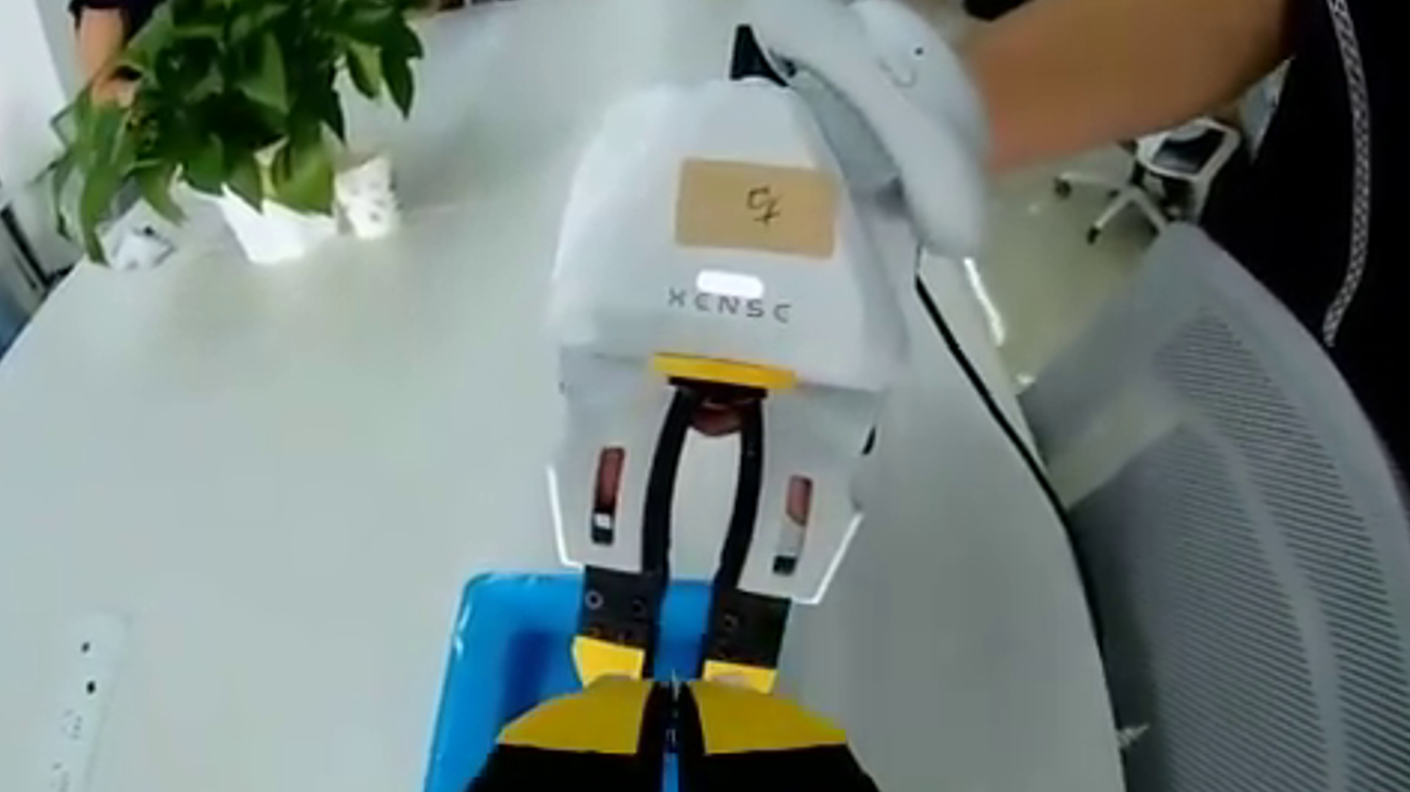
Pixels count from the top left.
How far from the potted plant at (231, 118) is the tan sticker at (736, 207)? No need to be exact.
The segment joining the tan sticker at (736, 207) and the potted plant at (231, 118) has a length of 52 cm.
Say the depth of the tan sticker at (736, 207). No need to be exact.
The depth of the tan sticker at (736, 207) is 10 cm.
